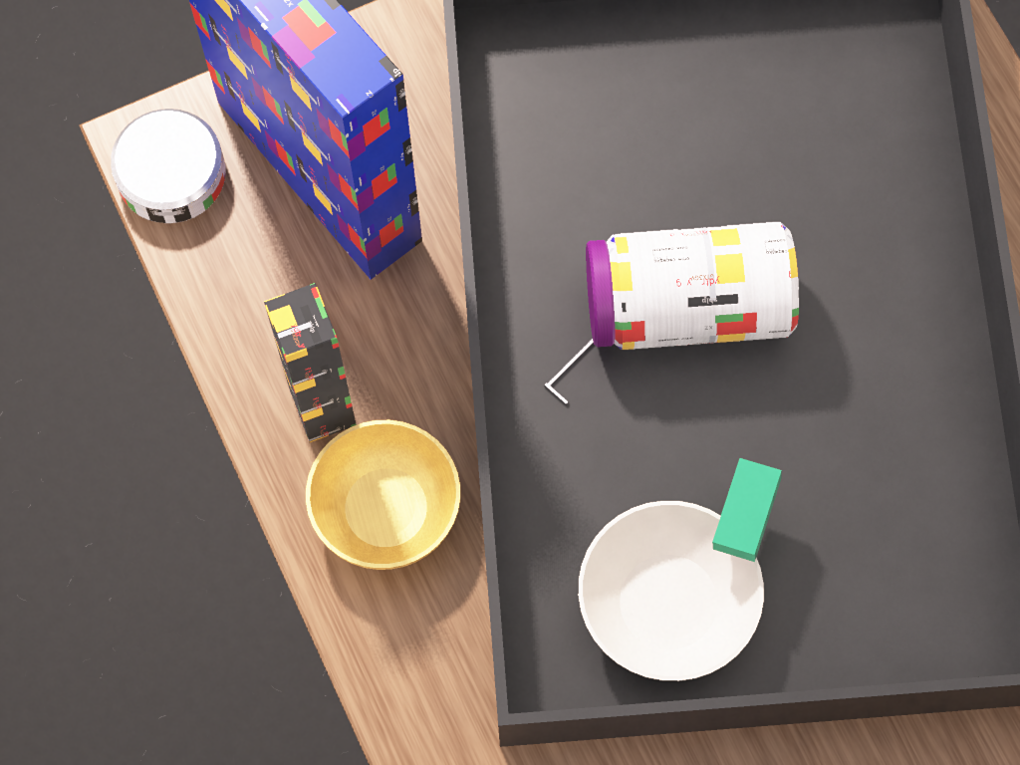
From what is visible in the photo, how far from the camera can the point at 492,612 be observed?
1.691 metres

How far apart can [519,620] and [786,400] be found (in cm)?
26.1

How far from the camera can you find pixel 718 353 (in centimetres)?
183.1

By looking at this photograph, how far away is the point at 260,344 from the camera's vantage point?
6.039 ft

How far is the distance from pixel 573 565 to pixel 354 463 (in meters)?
0.179

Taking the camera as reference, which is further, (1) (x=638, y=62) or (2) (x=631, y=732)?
(1) (x=638, y=62)

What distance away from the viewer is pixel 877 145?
1.887 metres

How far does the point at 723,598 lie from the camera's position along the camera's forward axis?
1759mm

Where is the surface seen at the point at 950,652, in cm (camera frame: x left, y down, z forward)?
(-31.8, 19.5, 175.1)

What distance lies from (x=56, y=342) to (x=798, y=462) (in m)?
1.172

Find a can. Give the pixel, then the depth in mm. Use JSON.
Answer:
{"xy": [168, 165], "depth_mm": 1853}

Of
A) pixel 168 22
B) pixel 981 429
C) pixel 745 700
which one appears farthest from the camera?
pixel 168 22

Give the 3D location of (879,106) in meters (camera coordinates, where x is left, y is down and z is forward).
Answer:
(-0.289, -0.216, 1.898)

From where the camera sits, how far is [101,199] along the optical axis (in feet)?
9.106

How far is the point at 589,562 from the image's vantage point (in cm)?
173.9

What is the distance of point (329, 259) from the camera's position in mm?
1863

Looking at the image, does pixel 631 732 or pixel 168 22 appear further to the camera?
pixel 168 22

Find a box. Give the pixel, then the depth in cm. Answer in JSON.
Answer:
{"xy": [320, 116], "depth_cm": 164.0}

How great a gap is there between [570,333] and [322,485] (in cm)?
22.3
